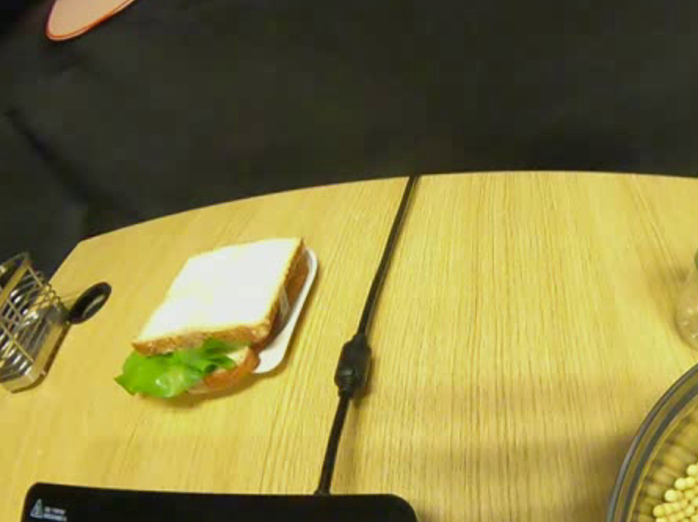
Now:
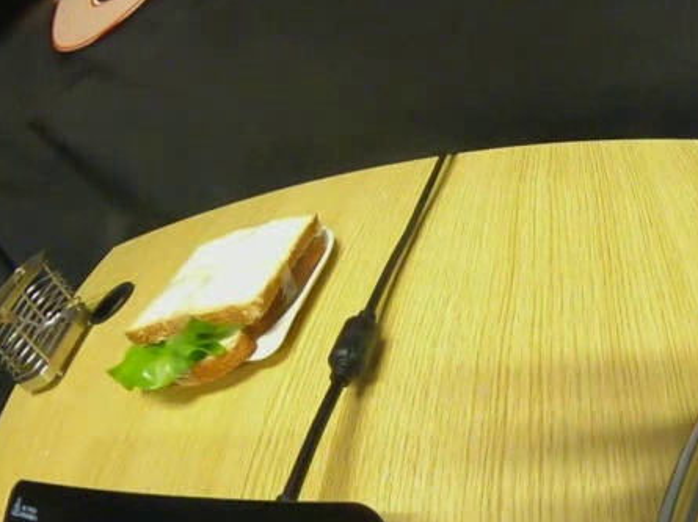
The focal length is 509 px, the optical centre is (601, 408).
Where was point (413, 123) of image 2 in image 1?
[383, 140]
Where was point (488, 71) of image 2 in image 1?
[455, 98]
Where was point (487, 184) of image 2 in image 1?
[450, 211]
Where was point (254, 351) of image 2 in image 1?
[259, 365]
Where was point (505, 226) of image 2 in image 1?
[469, 256]
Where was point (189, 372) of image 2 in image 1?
[200, 382]
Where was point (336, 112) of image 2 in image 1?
[310, 125]
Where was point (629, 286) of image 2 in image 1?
[572, 319]
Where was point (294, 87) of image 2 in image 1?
[272, 97]
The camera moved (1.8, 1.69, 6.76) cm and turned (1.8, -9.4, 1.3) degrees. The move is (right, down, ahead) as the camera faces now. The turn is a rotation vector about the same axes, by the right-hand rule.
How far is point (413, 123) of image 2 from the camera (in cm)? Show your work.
Match in image 1: (383, 140)
Lens distortion: too large to triangulate
Depth by eye ~ 37.8 cm
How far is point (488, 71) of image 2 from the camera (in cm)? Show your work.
Match in image 1: (455, 98)
Lens distortion: too large to triangulate
Depth by eye ~ 34.0 cm
